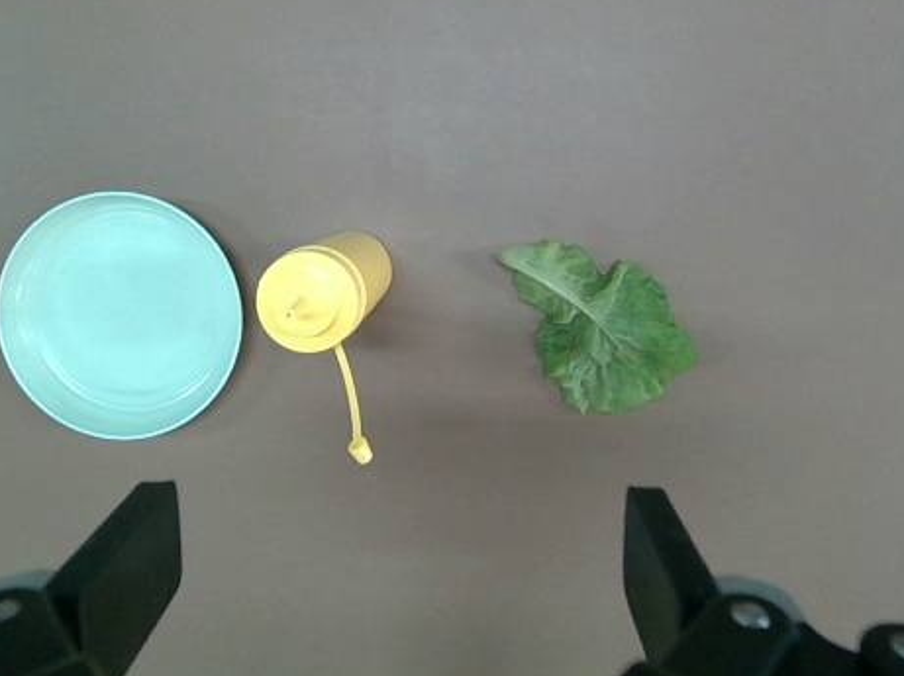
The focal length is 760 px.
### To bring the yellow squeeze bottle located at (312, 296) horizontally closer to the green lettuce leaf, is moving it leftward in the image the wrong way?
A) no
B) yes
B)

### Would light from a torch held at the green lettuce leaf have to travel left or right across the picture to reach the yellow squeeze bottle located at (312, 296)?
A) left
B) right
A)

